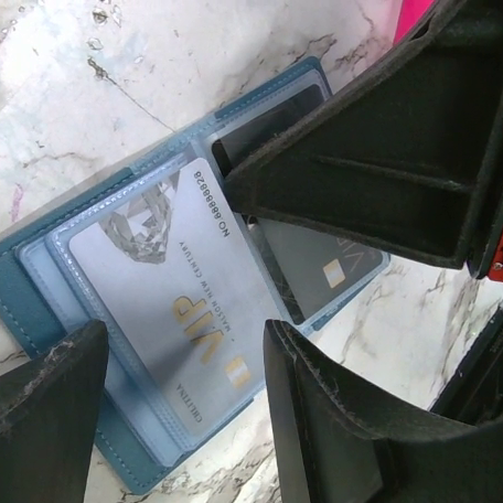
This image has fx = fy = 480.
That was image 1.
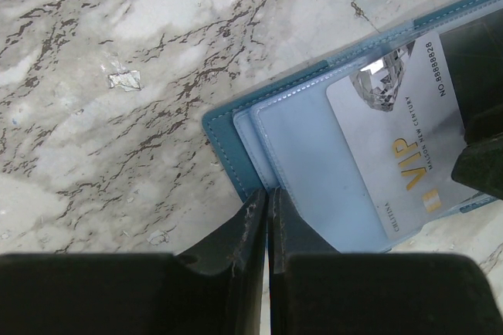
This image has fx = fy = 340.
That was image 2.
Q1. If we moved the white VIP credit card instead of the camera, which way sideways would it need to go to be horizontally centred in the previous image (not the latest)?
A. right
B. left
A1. A. right

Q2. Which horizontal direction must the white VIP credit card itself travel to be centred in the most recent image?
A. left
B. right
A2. A. left

